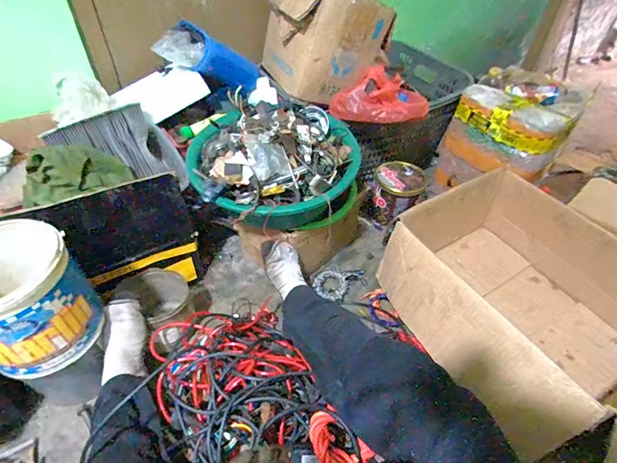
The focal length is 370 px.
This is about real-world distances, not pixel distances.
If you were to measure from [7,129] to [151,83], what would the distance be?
1.086ft

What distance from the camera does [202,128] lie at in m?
0.876

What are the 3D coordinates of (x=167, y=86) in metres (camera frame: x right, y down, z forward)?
(-0.347, -0.358, 0.916)

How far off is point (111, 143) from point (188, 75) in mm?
269

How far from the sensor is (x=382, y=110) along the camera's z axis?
2.758 feet

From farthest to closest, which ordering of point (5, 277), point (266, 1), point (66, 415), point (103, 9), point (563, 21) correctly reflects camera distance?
1. point (563, 21)
2. point (266, 1)
3. point (103, 9)
4. point (66, 415)
5. point (5, 277)

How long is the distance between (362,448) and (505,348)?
0.304 m

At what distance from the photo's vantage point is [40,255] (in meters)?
0.634

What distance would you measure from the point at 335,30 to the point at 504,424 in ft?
2.982

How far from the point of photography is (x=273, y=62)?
3.379 ft

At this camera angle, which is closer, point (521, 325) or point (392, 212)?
point (521, 325)

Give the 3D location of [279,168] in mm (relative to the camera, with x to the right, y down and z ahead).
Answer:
(-55, -118, 695)

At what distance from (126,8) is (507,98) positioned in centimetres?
99.0

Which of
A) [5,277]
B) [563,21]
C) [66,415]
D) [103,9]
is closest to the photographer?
[5,277]

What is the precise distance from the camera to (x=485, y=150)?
1.046 m

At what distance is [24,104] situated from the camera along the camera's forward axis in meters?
0.844

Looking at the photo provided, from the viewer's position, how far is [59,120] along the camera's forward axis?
0.853 m

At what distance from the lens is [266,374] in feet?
2.226

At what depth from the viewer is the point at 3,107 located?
831 millimetres

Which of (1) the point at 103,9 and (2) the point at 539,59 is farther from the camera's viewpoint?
(2) the point at 539,59

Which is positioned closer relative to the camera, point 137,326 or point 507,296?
point 137,326

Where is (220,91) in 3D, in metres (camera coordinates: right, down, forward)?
(-0.215, -0.343, 0.913)

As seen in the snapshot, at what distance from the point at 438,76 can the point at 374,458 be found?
3.652 feet
